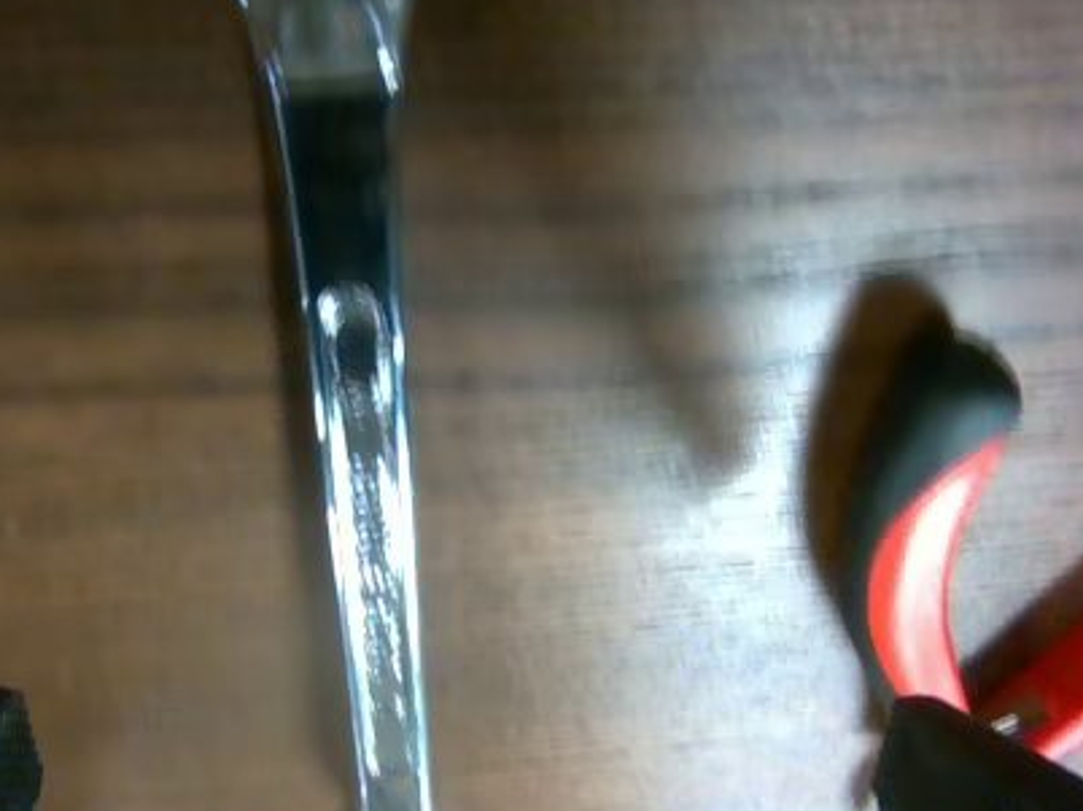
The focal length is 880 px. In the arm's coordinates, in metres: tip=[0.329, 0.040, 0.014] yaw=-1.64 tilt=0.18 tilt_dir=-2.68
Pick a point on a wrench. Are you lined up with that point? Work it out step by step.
Wrench: at (356, 475)
Spot straight below the gripper: (438, 582)
Error right in the picture ≈ -0.010 m
Error up in the picture ≈ 0.022 m
Picture right, in the arm's axes = (cos(yaw), sin(yaw)) = (cos(-1.64), sin(-1.64)) = (-0.069, -0.998)
Picture up, in the arm's axes = (-sin(yaw), cos(yaw)) = (0.998, -0.069)
Move = error right * picture right + error up * picture up = -0.010 * (-0.069, -0.998) + 0.022 * (0.998, -0.069) = (0.023, 0.008) m
New position = tip + move = (0.329, 0.040) + (0.023, 0.008) = (0.352, 0.048) m
Distance to move = sqrt(0.023^2 + 0.008^2) = 0.024 m
Lined up (within 0.02 m)? 0.024 >= 0.02, so no
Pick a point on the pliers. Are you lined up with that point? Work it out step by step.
Pliers: at (911, 572)
Spot straight below the gripper: (438, 582)
Error right in the picture ≈ 0.056 m
Error up in the picture ≈ 0.009 m
Picture right, in the arm's axes = (cos(yaw), sin(yaw)) = (cos(-1.64), sin(-1.64)) = (-0.069, -0.998)
Picture up, in the arm's axes = (-sin(yaw), cos(yaw)) = (0.998, -0.069)
Move = error right * picture right + error up * picture up = 0.056 * (-0.069, -0.998) + 0.009 * (0.998, -0.069) = (0.005, -0.057) m
New position = tip + move = (0.329, 0.040) + (0.005, -0.057) = (0.334, -0.017) m
Distance to move = sqrt(0.005^2 + (-0.057)^2) = 0.057 m
Lined up (within 0.02 m)? 0.057 >= 0.02, so no
